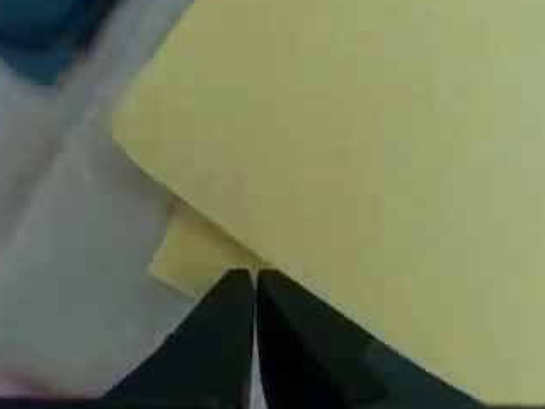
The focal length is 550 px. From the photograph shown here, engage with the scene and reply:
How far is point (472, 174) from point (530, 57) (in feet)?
0.100

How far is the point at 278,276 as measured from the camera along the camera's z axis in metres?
0.102

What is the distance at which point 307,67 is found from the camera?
0.392 ft

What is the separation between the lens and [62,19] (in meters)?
0.101

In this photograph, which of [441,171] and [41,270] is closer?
[41,270]

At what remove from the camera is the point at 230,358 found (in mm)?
69

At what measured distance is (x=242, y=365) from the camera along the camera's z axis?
69 millimetres

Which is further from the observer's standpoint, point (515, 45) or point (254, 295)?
point (515, 45)

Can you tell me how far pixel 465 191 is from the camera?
132 mm

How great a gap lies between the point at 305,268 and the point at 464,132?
48 mm

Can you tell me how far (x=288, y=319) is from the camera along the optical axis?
8.2 cm

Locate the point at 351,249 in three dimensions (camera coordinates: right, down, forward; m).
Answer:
(0.017, 0.010, 0.124)

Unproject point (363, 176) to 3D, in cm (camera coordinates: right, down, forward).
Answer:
(1.9, -0.6, 12.4)

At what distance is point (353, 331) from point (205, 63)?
2.45 inches

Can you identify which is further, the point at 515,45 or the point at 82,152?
the point at 515,45

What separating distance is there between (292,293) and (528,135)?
7.5cm

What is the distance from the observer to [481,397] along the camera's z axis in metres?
0.136

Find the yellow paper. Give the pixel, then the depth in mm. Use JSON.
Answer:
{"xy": [467, 118], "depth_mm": 131}
